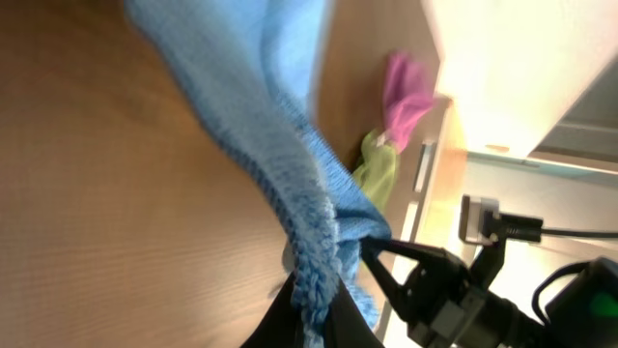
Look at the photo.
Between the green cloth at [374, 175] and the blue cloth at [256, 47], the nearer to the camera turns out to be the blue cloth.
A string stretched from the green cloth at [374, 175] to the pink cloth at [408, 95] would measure 0.153 m.
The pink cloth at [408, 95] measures 0.086 m across.
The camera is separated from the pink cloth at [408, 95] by 0.534 m.
